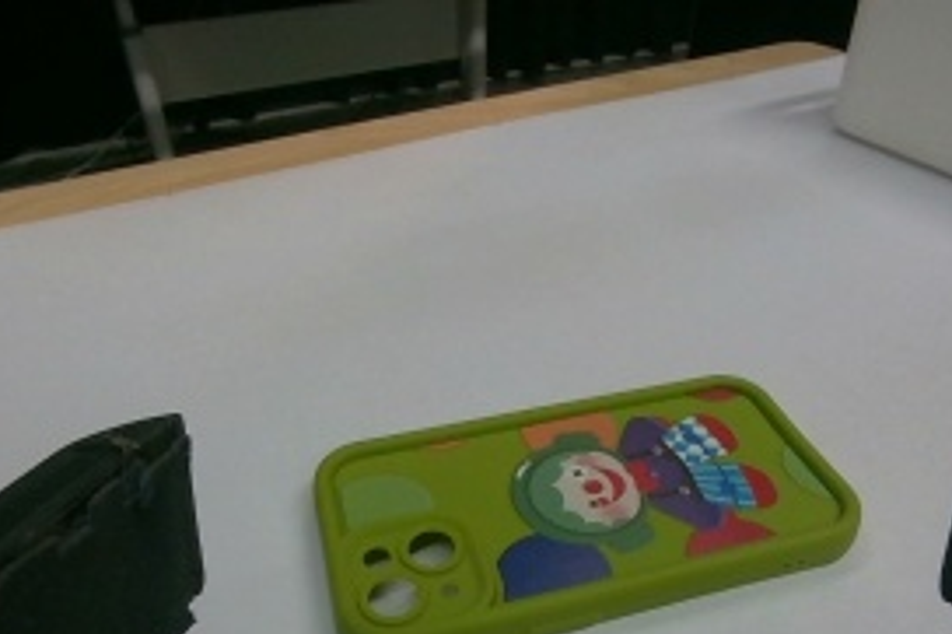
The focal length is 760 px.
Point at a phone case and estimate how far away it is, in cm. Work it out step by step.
Location: (530, 523)
Endpoints: (325, 569), (830, 468)
Size in pixels = sqrt((830 - 325)^2 + (569 - 468)^2) = 515 px
Actual size: about 15.0 cm
Depth = focal length * actual size / size in pixels = 760 * 15.0 / 515 = 22.1 cm
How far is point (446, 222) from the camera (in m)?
0.37
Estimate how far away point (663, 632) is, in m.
0.20
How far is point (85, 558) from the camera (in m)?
0.07
